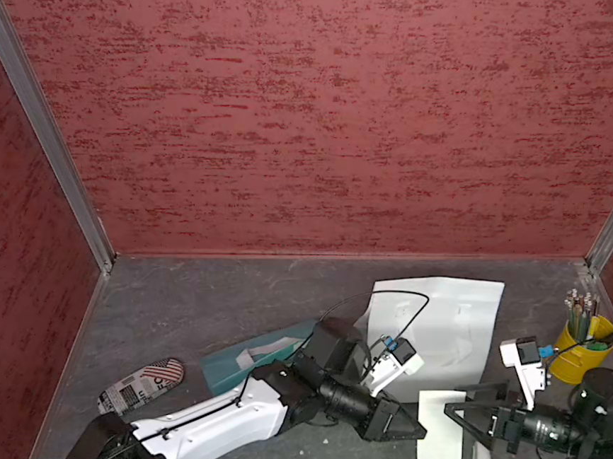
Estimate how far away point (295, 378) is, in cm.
64.9
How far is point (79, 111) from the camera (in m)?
0.97
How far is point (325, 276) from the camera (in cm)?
119.9
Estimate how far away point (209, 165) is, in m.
1.06
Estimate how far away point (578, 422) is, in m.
0.64
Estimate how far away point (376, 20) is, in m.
0.84
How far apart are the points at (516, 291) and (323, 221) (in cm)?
47.5
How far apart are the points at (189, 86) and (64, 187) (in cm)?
36.6
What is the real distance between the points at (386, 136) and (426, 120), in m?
0.08
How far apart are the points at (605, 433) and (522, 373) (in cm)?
11.8
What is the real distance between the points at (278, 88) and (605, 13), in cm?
55.9
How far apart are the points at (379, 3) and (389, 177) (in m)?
0.34
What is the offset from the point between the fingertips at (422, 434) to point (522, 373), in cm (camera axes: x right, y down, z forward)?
11.9, -9.9, -7.4
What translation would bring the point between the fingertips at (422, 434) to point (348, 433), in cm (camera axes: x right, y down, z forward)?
-10.0, 4.9, 20.2
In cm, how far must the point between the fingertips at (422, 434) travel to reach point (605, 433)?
24.1
